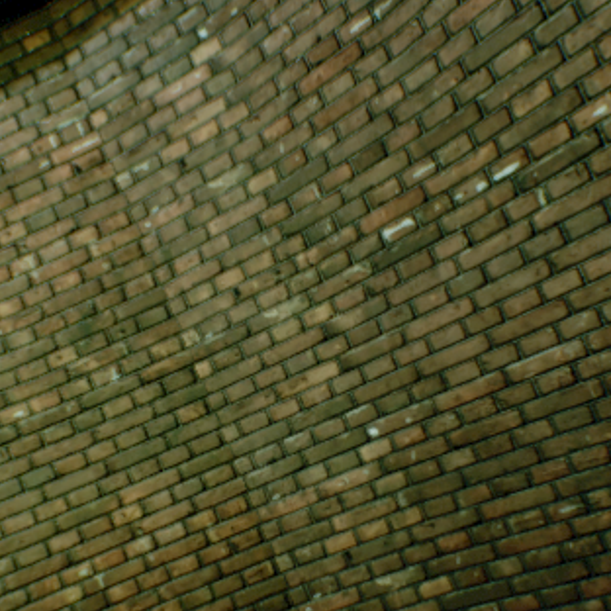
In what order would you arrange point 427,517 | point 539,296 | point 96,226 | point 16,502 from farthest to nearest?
point 96,226, point 16,502, point 427,517, point 539,296

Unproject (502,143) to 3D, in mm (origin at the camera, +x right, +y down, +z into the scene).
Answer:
(829, -653, 2793)

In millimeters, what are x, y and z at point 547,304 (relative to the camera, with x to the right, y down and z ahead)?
(1031, 14, 2709)

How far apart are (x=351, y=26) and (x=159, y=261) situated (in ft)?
4.79

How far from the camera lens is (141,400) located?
10.9ft

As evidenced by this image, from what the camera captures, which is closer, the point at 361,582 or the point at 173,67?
the point at 361,582

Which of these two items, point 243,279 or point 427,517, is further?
point 243,279

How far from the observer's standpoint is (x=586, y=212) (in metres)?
2.61

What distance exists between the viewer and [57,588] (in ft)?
10.2

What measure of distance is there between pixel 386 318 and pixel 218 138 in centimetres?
128

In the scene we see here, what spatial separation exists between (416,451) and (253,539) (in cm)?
98

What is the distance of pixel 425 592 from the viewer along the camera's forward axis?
2.89 meters

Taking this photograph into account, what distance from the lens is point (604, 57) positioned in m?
2.56

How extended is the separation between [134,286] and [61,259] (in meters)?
0.43

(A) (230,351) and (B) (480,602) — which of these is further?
(A) (230,351)

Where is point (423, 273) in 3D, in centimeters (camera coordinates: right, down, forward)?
(55, -13, 297)

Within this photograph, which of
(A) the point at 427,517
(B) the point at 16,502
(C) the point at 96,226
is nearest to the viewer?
(A) the point at 427,517

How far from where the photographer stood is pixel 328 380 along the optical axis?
3129 millimetres

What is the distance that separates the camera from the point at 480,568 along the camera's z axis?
2809 mm

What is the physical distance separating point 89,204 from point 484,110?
6.78ft

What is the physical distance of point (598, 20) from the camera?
2.57 metres

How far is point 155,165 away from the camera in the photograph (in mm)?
3485

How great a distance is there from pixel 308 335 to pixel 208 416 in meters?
0.69
